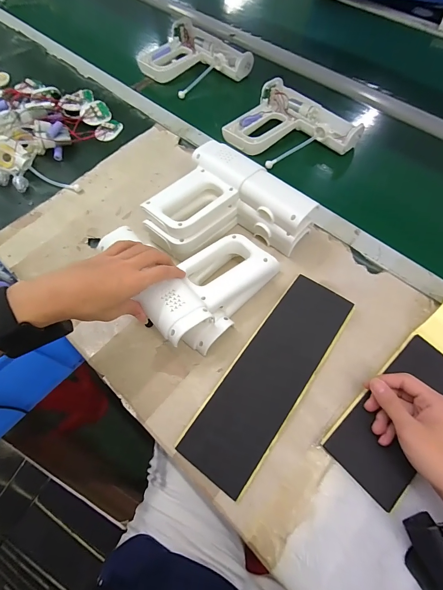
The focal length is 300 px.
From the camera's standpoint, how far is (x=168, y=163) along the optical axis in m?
0.60

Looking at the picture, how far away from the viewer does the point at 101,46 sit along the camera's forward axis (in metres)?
1.26

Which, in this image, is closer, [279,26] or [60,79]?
[60,79]

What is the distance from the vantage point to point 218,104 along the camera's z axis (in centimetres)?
70.5

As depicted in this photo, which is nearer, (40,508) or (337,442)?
(337,442)

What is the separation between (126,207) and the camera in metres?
0.58

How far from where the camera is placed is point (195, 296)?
1.307 ft

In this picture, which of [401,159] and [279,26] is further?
[279,26]

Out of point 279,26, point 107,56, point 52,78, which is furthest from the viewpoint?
point 107,56

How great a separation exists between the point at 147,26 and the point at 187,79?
0.97 meters

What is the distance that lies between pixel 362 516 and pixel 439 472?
9.9 cm

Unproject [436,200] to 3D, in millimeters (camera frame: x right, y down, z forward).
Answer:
(592, -259, 833)

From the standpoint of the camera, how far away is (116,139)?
0.64 m

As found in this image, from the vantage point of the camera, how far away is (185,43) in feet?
2.40

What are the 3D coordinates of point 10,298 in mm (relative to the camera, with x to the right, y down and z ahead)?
(-208, 3, 297)

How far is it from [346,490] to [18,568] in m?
1.00

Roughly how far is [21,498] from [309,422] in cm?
100.1

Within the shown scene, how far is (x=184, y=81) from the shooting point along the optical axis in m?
0.70

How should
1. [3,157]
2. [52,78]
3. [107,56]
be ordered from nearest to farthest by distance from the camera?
[3,157]
[52,78]
[107,56]

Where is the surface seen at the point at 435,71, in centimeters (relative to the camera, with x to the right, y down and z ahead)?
(58.4, -61.2, 82.7)

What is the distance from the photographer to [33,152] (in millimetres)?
581

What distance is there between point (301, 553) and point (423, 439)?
179 millimetres

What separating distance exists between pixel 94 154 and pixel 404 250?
0.91 m
